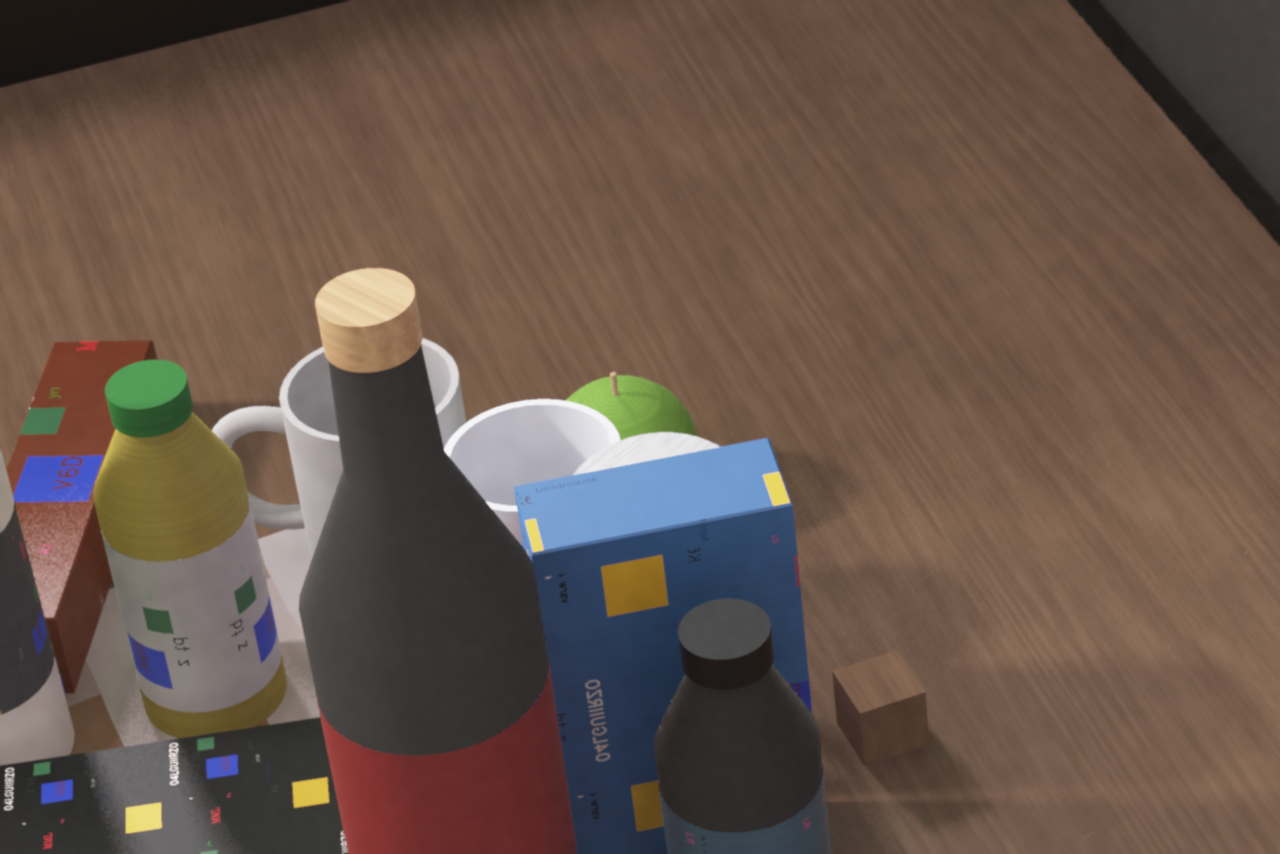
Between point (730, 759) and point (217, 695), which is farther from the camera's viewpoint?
point (217, 695)

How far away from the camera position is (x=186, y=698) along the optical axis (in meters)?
1.369

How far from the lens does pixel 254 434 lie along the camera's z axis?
1536 mm

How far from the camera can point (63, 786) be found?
132.3cm

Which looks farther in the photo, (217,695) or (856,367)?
(856,367)

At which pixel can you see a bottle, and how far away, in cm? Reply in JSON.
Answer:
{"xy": [185, 560], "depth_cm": 132.8}

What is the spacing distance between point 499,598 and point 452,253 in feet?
1.715

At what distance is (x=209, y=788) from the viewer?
51.75 inches

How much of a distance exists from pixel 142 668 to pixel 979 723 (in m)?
0.318

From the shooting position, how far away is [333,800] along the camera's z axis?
1303mm

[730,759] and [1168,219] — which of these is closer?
[730,759]

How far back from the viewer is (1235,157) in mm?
1660

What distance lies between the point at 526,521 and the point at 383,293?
143mm

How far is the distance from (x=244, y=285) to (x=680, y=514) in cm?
48.3

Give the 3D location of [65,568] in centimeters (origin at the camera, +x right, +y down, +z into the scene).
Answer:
(-22.5, 5.5, 141.1)

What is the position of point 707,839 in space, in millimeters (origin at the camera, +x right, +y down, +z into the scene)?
(22, 135, 1183)

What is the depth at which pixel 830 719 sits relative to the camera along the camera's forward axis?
1.358 meters

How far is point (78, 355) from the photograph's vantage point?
152.6 cm
